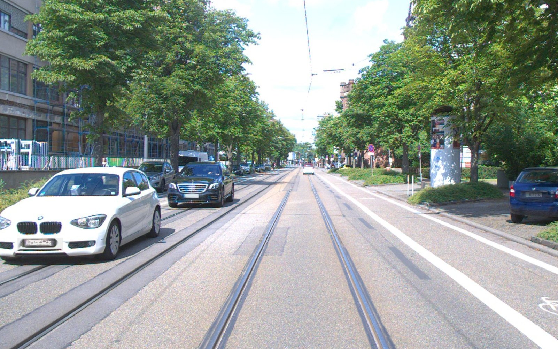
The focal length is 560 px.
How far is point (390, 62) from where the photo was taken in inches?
1761

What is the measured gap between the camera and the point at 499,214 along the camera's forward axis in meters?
17.7

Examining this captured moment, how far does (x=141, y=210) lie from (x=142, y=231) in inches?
16.7

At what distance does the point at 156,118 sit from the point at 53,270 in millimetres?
27780

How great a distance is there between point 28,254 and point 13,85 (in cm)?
4161

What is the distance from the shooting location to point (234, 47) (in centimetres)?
3495

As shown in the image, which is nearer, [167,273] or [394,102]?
[167,273]

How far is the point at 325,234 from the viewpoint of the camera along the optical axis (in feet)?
40.5

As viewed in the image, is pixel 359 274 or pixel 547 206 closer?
pixel 359 274

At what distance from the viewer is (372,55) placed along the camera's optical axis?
46.2m

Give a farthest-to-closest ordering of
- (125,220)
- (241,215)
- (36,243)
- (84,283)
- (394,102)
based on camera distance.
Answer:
(394,102) > (241,215) > (125,220) > (36,243) > (84,283)

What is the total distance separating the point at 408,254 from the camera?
971cm

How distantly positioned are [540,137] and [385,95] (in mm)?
17898

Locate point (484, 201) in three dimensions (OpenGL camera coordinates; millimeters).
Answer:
(8689, -1101, -23509)

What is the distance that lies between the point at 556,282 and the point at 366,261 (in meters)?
2.74

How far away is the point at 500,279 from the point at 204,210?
39.5 ft

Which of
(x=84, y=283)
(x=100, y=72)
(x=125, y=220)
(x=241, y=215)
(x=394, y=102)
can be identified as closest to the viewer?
(x=84, y=283)

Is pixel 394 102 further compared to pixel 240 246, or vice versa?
pixel 394 102

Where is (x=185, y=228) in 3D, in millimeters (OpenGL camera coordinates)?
(-2190, -1199, -13364)

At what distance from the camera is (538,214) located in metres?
14.4

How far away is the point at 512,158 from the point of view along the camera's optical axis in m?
32.2

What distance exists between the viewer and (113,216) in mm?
8989

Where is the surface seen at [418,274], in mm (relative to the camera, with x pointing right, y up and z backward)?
(1951, -1327, -7828)
